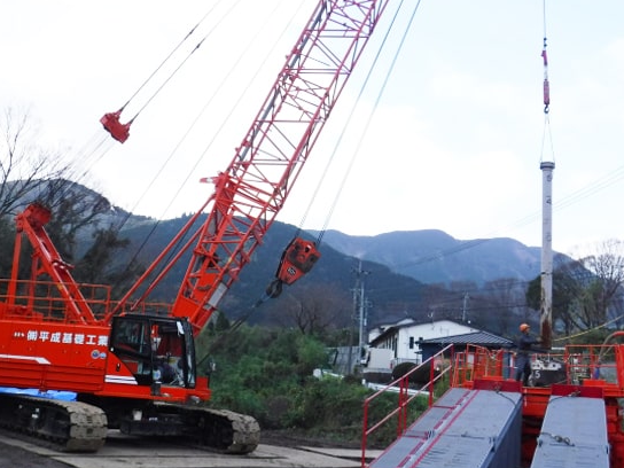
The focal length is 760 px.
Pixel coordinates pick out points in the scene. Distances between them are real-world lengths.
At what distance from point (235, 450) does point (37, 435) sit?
3.95 metres

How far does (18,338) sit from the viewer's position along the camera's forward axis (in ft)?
49.1

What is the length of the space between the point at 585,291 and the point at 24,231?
5109cm

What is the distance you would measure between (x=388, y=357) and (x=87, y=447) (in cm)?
5415

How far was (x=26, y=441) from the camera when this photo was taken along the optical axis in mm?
15017

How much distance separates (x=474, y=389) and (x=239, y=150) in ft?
31.1

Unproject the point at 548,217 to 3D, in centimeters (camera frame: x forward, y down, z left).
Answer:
(1607, -35, -497)

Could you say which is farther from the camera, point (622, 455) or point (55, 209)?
point (55, 209)

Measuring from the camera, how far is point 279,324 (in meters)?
79.3

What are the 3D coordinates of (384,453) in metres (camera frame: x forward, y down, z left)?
(9.40, 2.70, -0.89)

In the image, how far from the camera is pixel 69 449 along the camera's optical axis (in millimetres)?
13627

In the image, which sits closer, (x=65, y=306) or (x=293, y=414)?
(x=65, y=306)

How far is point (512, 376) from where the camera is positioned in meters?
14.5

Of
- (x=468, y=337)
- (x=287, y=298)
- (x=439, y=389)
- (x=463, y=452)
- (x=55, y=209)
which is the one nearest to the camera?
(x=463, y=452)

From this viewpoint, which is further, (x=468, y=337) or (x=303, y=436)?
(x=468, y=337)

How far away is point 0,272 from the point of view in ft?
122

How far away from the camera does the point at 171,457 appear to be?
14465 mm

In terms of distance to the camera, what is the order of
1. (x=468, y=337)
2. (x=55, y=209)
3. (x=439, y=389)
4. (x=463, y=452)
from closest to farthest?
1. (x=463, y=452)
2. (x=439, y=389)
3. (x=55, y=209)
4. (x=468, y=337)

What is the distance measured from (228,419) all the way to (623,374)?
299 inches

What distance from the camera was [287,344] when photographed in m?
45.0

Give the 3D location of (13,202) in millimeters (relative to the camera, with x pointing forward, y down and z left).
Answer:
(38446, -1608, 15246)

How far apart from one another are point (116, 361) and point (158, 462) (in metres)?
2.56

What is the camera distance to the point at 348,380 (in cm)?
3631
